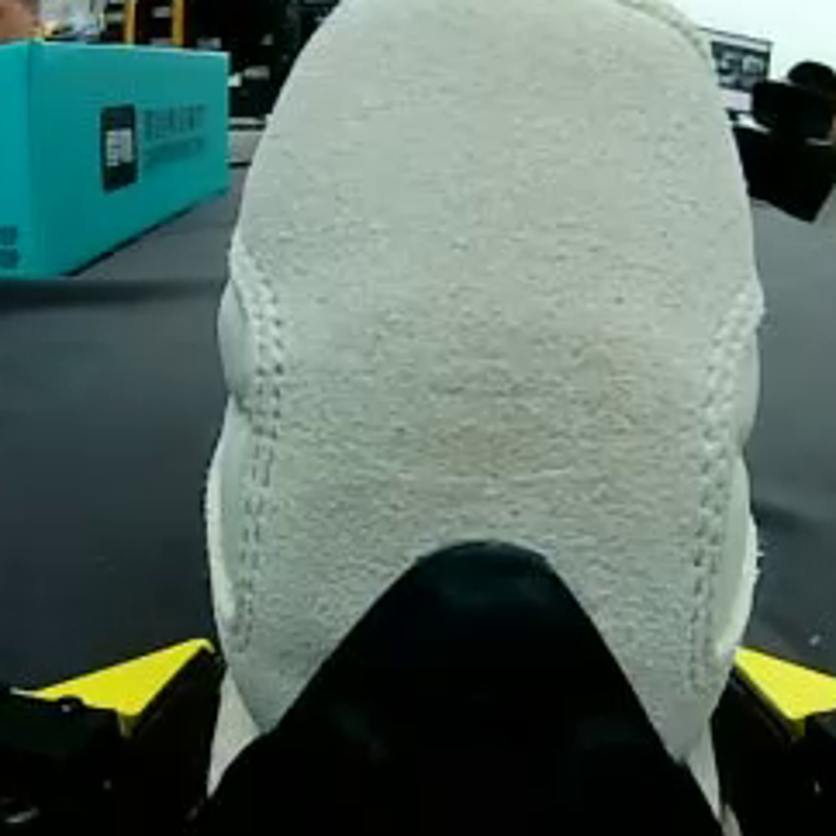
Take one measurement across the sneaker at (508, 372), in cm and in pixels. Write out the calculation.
Physical size: about 6.1 cm
Endpoints: (221, 361), (756, 383)
Size in the image = sqrt((756 - 221)^2 + (383 - 361)^2) = 535 px
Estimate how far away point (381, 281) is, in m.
0.074
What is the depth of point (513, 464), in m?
0.073
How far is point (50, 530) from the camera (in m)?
0.169
